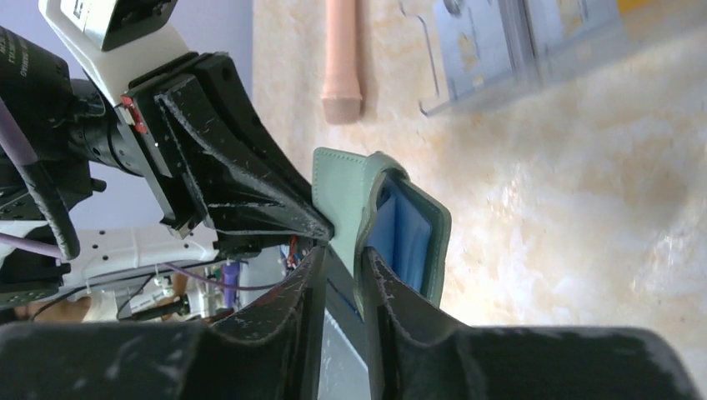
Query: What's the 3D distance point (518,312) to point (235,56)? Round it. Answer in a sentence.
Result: That's roughly 0.74 m.
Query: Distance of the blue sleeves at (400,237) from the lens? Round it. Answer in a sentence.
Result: I'd say 0.16 m.
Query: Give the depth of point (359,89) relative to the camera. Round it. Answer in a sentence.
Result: It's roughly 0.42 m from the lens.
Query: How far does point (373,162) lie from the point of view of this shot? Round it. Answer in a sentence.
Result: The depth is 0.18 m.
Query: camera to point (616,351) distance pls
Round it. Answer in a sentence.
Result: I'd estimate 0.03 m.
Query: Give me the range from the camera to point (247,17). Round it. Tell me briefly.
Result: Maybe 0.76 m.
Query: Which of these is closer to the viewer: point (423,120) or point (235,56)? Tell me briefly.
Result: Point (423,120), by the look of it.
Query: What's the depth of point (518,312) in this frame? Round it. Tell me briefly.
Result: Close to 0.29 m.
